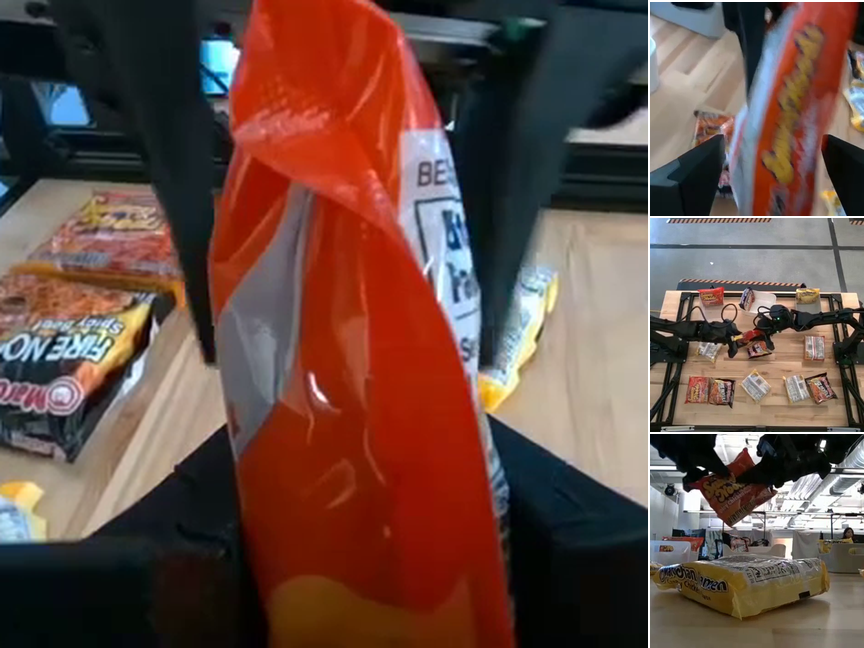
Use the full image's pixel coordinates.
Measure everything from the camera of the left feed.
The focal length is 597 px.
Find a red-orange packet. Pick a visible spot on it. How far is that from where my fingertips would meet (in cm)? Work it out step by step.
Where the fingertips would meet: pixel (357, 420), depth ~ 10.9 cm
Red-orange packet: pixel (365, 536), depth ~ 6.1 cm
Forward = object depth - fingertip depth = 6.1 - 10.9 = -4.8 cm
Right of the fingertips ~ -0.4 cm
Down from the fingertips ~ 0.4 cm
Total distance = sqrt(forward**2 + right**2 + down**2) = sqrt((-4.8)**2 + (-0.4)**2 + 0.4**2) = 4.8 cm
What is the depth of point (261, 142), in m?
0.066
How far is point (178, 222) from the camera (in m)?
0.121
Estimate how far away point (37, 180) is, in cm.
57.5
